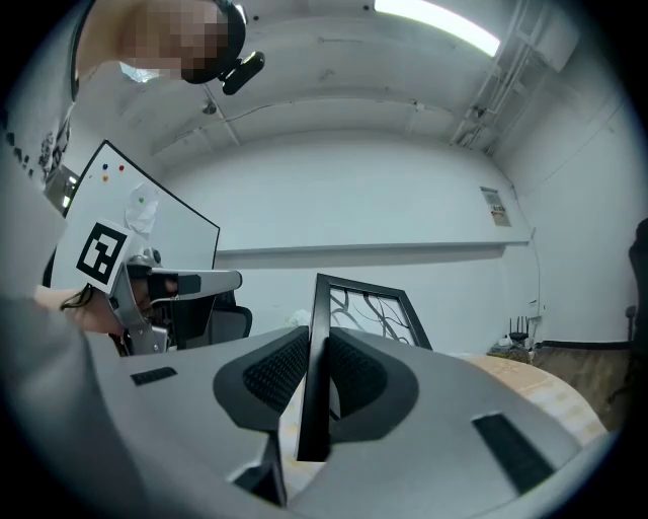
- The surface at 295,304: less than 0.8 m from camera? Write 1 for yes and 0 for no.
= 0
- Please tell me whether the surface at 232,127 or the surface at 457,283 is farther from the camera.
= surface at 232,127
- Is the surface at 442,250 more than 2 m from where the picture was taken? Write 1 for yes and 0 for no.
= 0
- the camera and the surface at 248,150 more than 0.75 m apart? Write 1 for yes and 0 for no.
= 1
